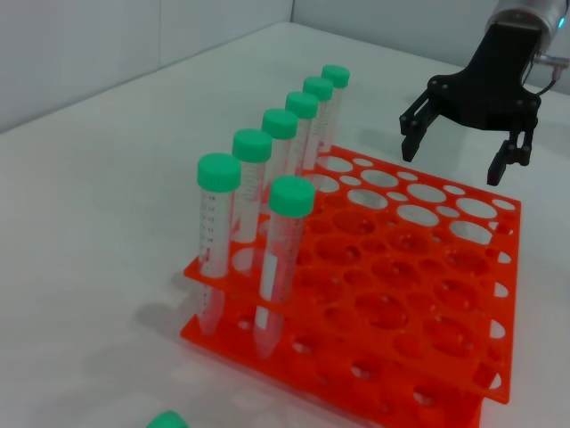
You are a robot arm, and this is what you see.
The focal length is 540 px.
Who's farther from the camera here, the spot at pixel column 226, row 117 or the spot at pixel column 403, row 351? spot at pixel column 226, row 117
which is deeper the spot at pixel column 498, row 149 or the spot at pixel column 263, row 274 spot at pixel column 498, row 149
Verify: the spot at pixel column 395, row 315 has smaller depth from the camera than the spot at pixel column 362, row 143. Yes
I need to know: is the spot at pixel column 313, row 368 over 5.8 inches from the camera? Yes
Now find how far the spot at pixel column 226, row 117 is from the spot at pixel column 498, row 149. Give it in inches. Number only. 12.0
